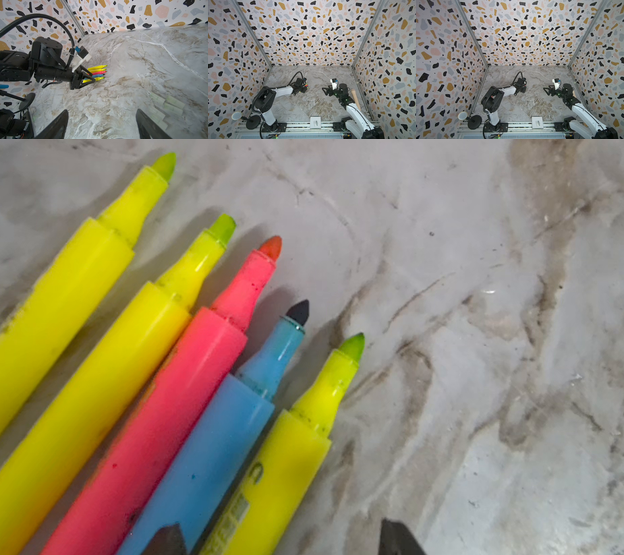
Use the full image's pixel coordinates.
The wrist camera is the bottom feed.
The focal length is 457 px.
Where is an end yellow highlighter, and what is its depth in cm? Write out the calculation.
Location: (298, 452)
Edge pixels: (238, 488), (291, 517)
Size in the image = sqrt((291 - 238)**2 + (517 - 488)**2) = 60 px
Actual size ~ 1.4 cm
Distance from the camera = focal length * actual size / size in the image = 457 * 1.4 / 60 = 10.7 cm
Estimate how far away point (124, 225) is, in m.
0.119
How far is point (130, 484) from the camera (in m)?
0.106
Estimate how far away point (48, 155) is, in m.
0.131
